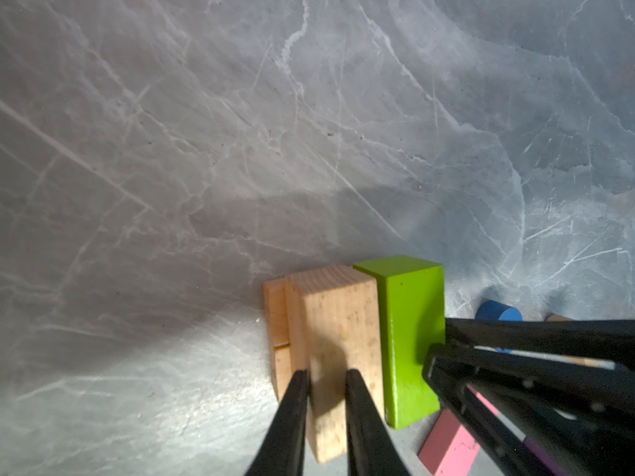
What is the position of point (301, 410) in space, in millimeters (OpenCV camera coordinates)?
(-4, 46, 77)

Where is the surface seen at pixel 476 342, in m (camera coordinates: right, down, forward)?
(0.069, 0.042, 0.113)

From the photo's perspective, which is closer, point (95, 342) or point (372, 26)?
point (95, 342)

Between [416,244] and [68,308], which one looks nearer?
[68,308]

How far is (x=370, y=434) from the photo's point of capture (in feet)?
0.215

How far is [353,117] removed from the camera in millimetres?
139

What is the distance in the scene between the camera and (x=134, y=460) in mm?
116

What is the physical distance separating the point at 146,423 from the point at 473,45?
0.259 metres

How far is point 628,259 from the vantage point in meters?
0.261

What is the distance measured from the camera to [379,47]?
0.141 metres

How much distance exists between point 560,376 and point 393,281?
0.054 metres

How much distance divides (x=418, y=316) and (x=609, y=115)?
0.939 ft

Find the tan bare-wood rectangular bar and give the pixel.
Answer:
[339,313]

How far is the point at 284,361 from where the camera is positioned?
12.0 cm

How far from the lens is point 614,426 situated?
6.6 centimetres

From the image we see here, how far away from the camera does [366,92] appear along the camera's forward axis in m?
0.140

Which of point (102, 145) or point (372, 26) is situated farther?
point (372, 26)

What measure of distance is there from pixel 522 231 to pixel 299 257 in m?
0.177
